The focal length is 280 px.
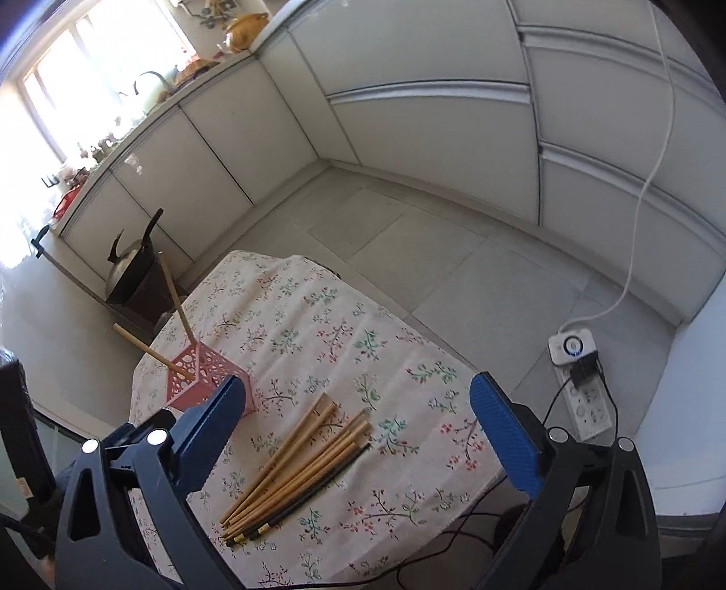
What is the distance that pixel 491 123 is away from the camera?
0.425m

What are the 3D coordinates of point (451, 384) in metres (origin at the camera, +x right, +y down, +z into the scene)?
(0.092, 0.084, 0.259)

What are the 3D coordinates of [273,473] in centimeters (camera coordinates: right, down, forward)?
(-9.8, 20.0, 26.8)

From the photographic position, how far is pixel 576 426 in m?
0.333

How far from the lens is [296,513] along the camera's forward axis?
9.17 inches

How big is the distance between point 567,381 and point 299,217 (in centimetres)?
111.9

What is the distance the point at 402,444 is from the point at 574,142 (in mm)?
513

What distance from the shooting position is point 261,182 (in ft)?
3.944

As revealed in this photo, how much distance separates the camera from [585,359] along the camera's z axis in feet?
1.080

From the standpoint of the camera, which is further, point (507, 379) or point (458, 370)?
point (507, 379)

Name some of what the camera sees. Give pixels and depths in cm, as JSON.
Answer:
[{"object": "white power strip", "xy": [581, 390], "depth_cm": 35.9}, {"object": "small table", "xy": [317, 326], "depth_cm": 37.7}, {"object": "stand", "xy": [155, 293], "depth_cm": 89.7}]

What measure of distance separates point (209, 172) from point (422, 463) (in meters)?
1.297

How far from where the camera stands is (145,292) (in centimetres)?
86.1

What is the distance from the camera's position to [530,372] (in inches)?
17.80

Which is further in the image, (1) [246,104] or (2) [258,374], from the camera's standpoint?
(1) [246,104]

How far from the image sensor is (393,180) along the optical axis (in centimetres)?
99.3

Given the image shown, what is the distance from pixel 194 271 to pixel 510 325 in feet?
4.431

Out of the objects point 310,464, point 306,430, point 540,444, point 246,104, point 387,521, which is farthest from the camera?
point 246,104
